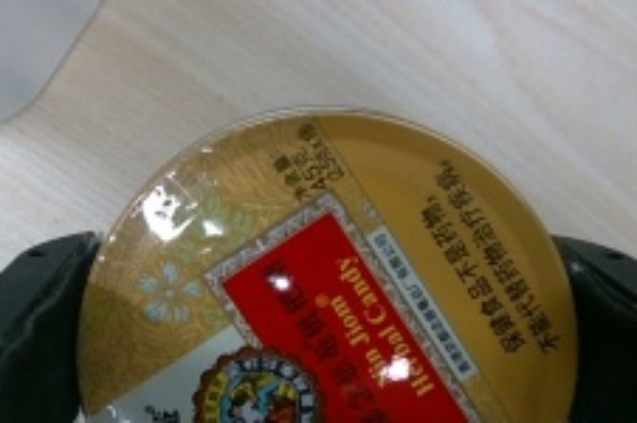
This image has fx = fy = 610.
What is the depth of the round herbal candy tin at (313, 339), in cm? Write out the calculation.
True size ≈ 6.2 cm
Edge pixels: (80, 339), (576, 339)
Size in the image = 576 - 80 = 496 px
Distance = focal length × true size / size in the image = 610 × 6.2 / 496 = 7.6 cm
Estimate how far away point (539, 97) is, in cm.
18.4
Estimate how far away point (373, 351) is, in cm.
7.3
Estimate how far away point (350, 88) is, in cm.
18.2
